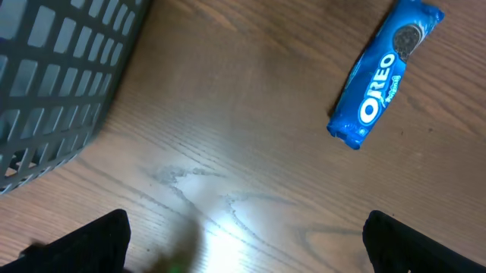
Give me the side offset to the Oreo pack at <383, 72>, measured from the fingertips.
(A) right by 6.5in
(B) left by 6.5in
(A)
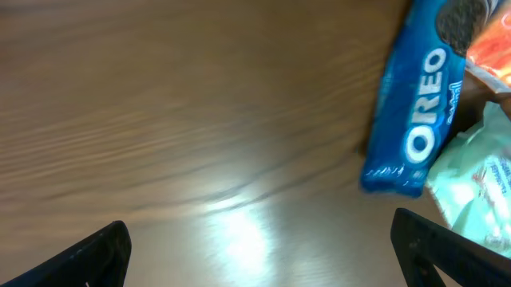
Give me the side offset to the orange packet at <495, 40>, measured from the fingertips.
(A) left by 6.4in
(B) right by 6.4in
(B)
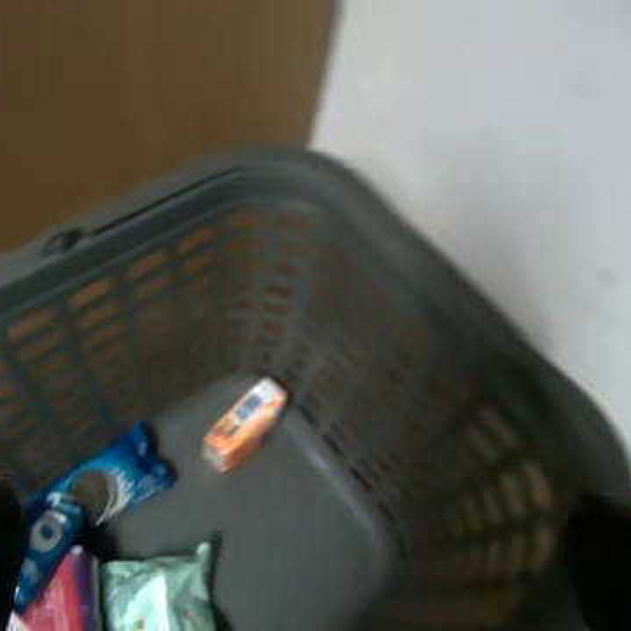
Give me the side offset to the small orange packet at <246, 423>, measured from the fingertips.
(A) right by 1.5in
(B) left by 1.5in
(B)
